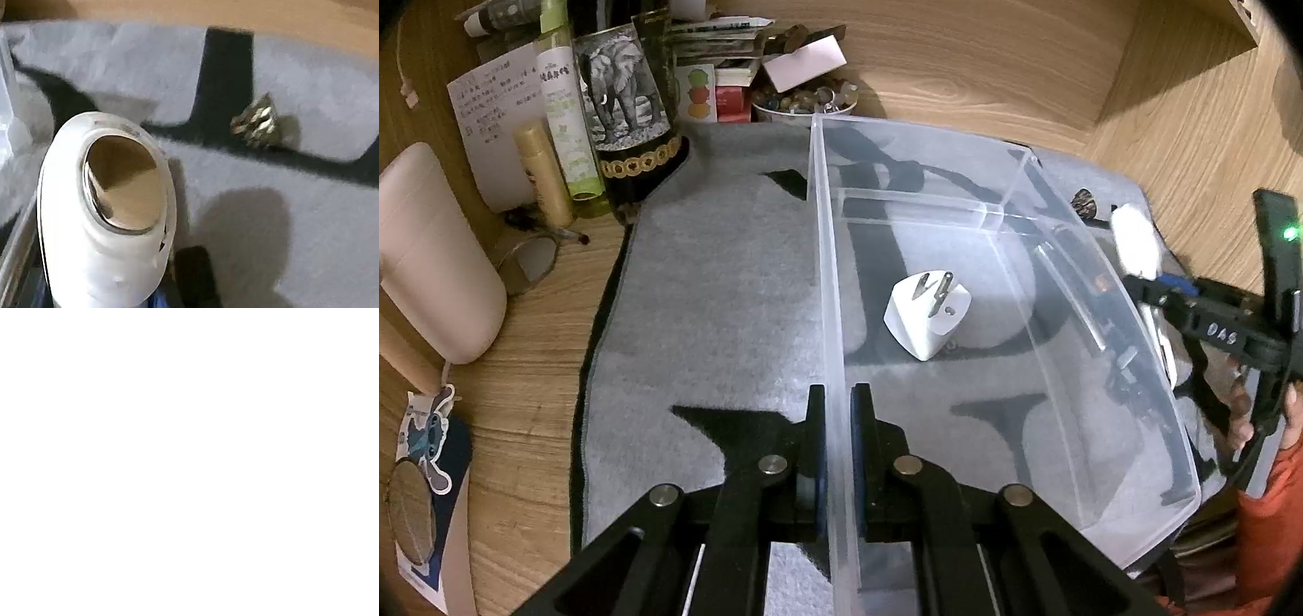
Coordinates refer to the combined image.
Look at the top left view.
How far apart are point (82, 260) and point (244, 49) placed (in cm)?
24.4

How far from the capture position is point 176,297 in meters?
0.099

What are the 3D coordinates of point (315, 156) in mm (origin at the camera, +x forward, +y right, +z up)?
(222, 81, 0)

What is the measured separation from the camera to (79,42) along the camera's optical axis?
29.5 centimetres

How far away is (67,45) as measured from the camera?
0.291 m

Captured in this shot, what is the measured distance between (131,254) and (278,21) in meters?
0.326

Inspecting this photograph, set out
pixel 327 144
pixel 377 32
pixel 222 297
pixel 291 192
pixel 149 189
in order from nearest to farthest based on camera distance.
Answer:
pixel 149 189
pixel 222 297
pixel 291 192
pixel 327 144
pixel 377 32

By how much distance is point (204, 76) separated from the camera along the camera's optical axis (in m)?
0.268

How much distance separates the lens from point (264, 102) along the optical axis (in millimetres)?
210

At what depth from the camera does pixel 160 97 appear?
0.249m

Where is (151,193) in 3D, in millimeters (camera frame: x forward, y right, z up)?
(112, -12, -12)

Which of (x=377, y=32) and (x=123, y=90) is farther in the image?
(x=377, y=32)

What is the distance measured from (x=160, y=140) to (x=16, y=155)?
0.088 metres

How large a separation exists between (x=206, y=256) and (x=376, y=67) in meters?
0.226

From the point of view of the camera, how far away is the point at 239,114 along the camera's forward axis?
0.243 meters

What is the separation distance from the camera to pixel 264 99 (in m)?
0.211

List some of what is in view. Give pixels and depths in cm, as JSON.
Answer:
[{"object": "small metallic clip", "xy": [260, 123], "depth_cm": 20.9}]

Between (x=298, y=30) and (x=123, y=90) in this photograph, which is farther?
(x=298, y=30)
